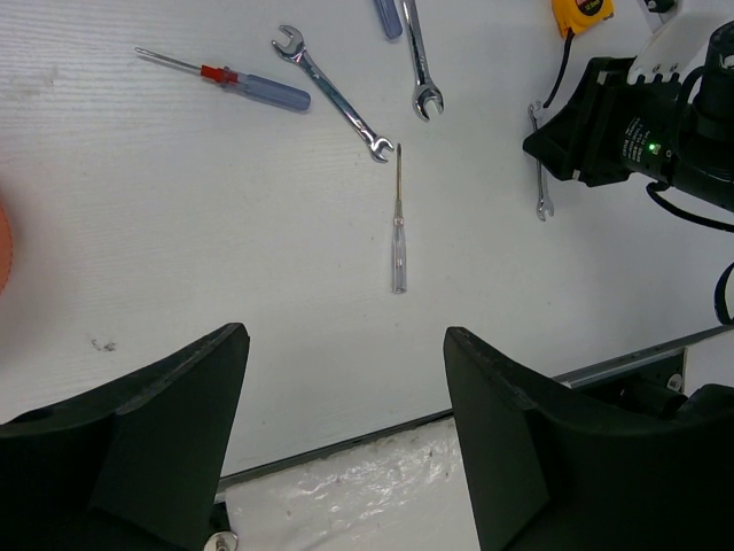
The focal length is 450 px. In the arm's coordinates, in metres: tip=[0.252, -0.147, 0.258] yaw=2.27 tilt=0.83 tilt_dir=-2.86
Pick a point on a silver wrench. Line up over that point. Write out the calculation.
Silver wrench: at (294, 52)
Where the gripper would land: (236, 262)
Error right in the image ≈ 0.047 m
Error up in the image ≈ 0.167 m
Image right, in the arm's axes = (cos(yaw), sin(yaw)) = (cos(2.27), sin(2.27)) = (-0.644, 0.765)
Image up, in the arm's axes = (-sin(yaw), cos(yaw)) = (-0.765, -0.644)
Move = error right × image right + error up × image up = 0.047 × (-0.644, 0.765) + 0.167 × (-0.765, -0.644) = (-0.158, -0.072) m
Goal = tip + move = (0.252, -0.147) + (-0.158, -0.072) = (0.094, -0.219) m
Length of the move = √((-0.158)² + (-0.072)²) = 0.174 m
Lined up before the move (within 0.02 m)? 0.174 ≥ 0.02, so no
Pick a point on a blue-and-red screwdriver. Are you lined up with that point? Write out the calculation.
Blue-and-red screwdriver: at (271, 92)
Where the gripper would land: (236, 262)
Error right in the image ≈ 0.028 m
Error up in the image ≈ 0.132 m
Image right, in the arm's axes = (cos(yaw), sin(yaw)) = (cos(2.27), sin(2.27)) = (-0.644, 0.765)
Image up, in the arm's axes = (-sin(yaw), cos(yaw)) = (-0.765, -0.644)
Move = error right × image right + error up × image up = 0.028 × (-0.644, 0.765) + 0.132 × (-0.765, -0.644) = (-0.119, -0.064) m
Goal = tip + move = (0.252, -0.147) + (-0.119, -0.064) = (0.133, -0.211) m
Length of the move = √((-0.119)² + (-0.064)²) = 0.135 m
Lined up (within 0.02 m)? 0.135 ≥ 0.02, so no
